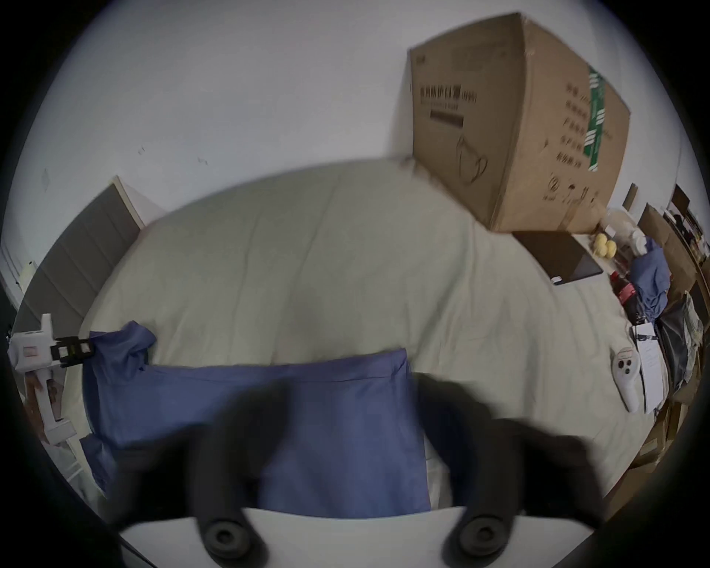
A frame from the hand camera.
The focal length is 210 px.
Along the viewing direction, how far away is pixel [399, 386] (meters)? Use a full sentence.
The range from the camera to pixel [399, 386] is 0.208 meters.
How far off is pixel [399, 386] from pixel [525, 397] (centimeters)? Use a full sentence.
The 3D distance between pixel [525, 397] and pixel [399, 386] comes to 16.8 centimeters.
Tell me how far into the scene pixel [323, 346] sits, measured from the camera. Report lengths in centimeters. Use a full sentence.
Pixel [323, 346] has a depth from the camera of 24.6 centimeters.
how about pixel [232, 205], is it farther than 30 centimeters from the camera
Yep.
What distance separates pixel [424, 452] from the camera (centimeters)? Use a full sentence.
From the lens, pixel [424, 452] is about 16.2 centimeters away.
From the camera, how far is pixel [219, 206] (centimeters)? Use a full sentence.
Along the camera's viewing axis, pixel [219, 206] is 53.7 centimeters out.
